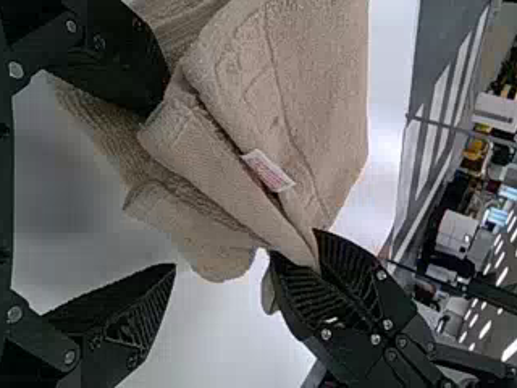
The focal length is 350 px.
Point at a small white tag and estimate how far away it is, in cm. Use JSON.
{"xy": [270, 173], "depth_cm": 16.0}
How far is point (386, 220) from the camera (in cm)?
77.0
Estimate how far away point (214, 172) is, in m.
0.15
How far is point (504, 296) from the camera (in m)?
4.26
